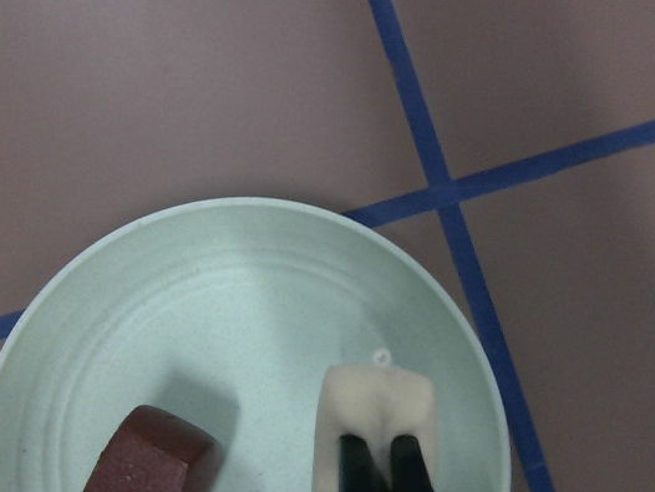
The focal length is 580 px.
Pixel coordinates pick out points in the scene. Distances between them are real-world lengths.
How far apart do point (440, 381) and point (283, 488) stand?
0.252 ft

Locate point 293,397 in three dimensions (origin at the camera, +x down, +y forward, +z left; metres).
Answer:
(0.063, 0.236, 0.014)

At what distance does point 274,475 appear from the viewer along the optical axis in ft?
0.761

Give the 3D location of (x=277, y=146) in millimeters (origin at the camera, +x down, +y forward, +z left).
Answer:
(-44, 254, 22)

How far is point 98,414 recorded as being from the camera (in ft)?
0.775

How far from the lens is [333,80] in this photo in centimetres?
25.7

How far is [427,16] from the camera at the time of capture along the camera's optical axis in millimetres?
260

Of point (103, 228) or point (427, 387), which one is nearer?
point (427, 387)

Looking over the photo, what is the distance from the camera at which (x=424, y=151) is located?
252mm

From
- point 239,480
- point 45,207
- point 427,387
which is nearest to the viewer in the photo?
point 427,387

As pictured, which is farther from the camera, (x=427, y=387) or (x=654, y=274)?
(x=654, y=274)

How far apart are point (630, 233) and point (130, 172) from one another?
217 mm

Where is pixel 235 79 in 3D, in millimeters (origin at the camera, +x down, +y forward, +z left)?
(-74, 259, 41)

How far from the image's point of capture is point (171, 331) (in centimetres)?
24.1

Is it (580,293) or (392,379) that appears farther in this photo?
(580,293)

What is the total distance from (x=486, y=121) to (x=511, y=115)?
0.011 m

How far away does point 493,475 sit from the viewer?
21.2 cm

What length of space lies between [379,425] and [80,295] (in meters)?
0.136

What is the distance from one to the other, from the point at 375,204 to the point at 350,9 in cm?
9.0

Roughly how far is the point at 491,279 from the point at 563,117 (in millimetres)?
78

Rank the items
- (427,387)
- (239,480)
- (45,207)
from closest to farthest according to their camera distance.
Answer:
(427,387)
(239,480)
(45,207)

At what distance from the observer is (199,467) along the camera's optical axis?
199mm

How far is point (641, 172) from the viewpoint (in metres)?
0.247
